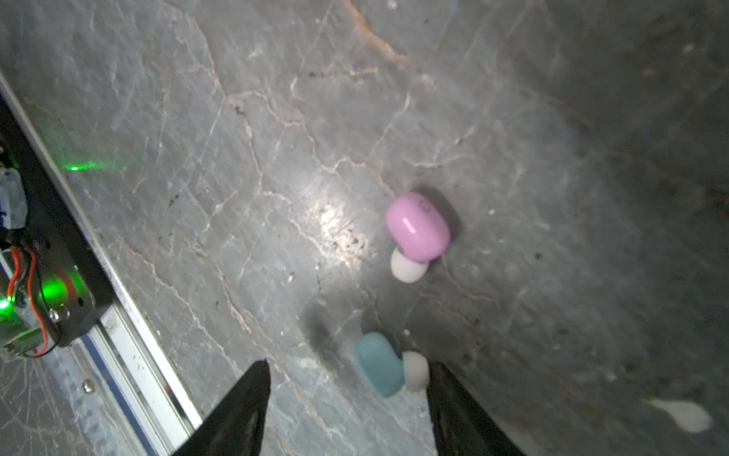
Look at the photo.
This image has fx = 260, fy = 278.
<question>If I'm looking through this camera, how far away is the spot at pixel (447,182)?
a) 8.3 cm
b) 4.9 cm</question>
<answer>a</answer>
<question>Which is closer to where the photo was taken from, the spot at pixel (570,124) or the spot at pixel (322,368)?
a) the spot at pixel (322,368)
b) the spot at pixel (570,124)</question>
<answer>b</answer>
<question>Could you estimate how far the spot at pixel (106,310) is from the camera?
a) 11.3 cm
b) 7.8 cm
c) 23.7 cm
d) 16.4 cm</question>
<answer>d</answer>
